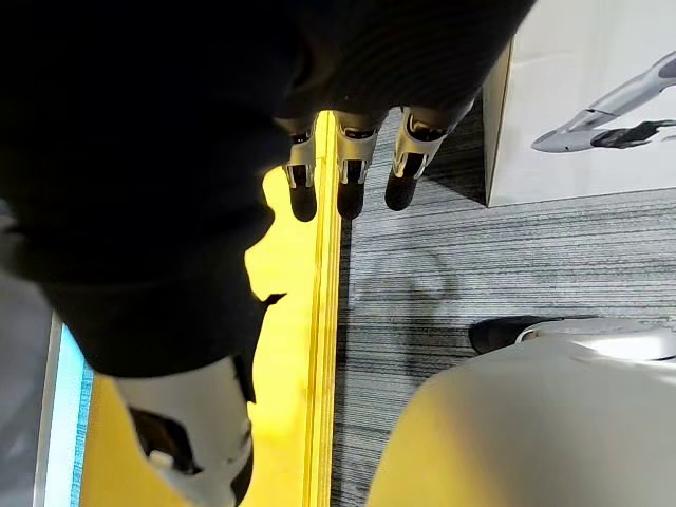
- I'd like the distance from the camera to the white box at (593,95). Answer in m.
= 0.275
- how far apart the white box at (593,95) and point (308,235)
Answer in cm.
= 33.0
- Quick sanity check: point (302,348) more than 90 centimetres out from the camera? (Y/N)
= N.
